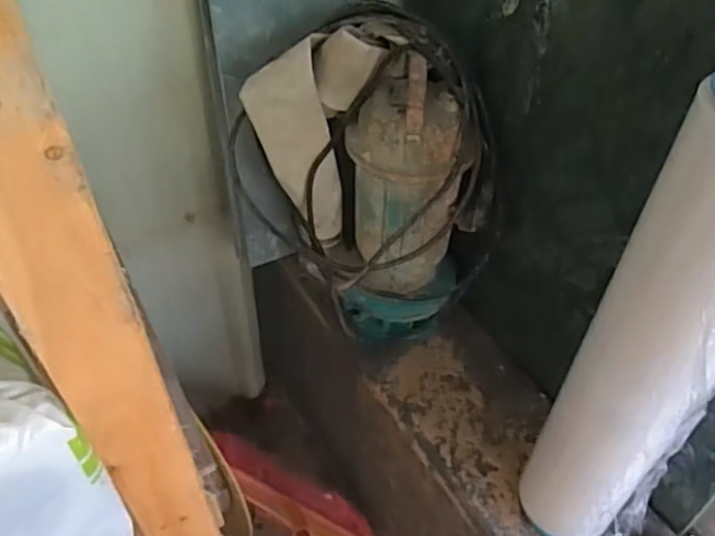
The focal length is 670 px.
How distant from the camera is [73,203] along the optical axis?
0.359 meters

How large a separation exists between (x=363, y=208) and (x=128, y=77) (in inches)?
13.48

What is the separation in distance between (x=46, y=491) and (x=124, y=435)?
0.216 ft

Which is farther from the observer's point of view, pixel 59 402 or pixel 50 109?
pixel 59 402

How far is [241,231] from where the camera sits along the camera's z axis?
99.0 cm

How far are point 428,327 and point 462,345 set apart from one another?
0.055 m

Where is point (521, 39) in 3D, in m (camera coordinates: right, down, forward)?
(0.176, -0.246, 0.707)

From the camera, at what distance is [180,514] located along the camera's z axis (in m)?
0.644

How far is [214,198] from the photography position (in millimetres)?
1060

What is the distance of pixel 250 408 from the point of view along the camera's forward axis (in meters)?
1.434

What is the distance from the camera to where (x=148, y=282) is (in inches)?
46.32

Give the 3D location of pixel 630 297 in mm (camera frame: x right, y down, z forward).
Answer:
(213, 23, 508)

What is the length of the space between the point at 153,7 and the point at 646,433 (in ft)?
2.379

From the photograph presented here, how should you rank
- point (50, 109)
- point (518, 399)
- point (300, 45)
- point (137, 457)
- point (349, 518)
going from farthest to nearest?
point (349, 518) → point (518, 399) → point (300, 45) → point (137, 457) → point (50, 109)

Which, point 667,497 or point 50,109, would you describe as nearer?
point 50,109

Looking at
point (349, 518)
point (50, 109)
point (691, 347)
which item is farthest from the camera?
point (349, 518)

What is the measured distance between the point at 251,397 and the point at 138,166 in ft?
2.089

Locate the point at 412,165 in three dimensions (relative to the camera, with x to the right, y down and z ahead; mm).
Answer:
(61, -114, 735)

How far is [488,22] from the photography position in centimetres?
74.1

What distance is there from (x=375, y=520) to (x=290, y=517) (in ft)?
0.657

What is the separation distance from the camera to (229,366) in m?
1.377

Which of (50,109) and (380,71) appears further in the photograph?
(380,71)

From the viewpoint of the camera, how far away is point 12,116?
1.034 ft
